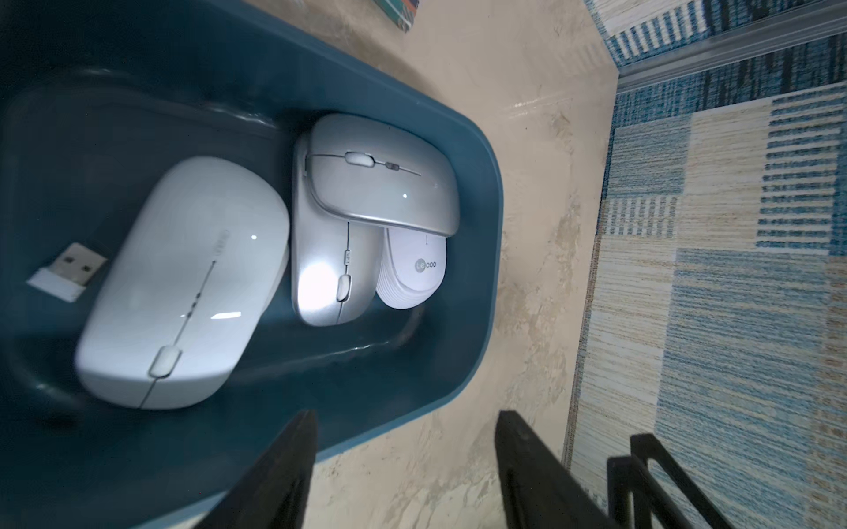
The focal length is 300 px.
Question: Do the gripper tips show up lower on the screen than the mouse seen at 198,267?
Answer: yes

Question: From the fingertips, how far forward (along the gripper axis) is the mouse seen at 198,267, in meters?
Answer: 0.043 meters

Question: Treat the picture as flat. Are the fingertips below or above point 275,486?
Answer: above

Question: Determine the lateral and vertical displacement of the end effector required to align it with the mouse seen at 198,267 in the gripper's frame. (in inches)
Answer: 3.4 inches left, 1.2 inches up

